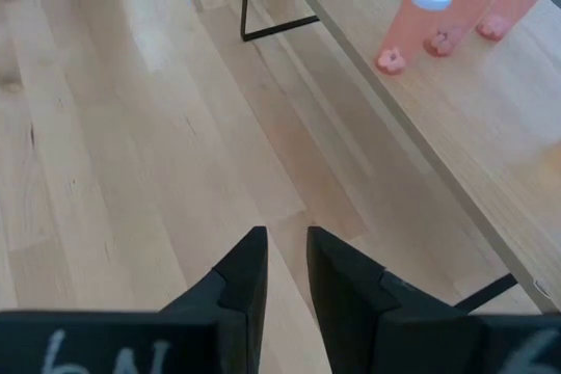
**In the direction the gripper is pointing, how far off is the bottle near (402, 47)?
A: 16.1 centimetres
B: 4.1 centimetres
C: 8.1 centimetres
D: 2.1 centimetres**
A: 16.1 centimetres

**Please give the horizontal and the vertical move that line up the jaws with the bottle near (402, 47).
A: right 9.6 centimetres, up 6.3 centimetres
B: right 9.6 centimetres, down 6.3 centimetres
C: left 9.6 centimetres, down 6.3 centimetres
D: left 9.6 centimetres, up 6.3 centimetres**
A: right 9.6 centimetres, up 6.3 centimetres

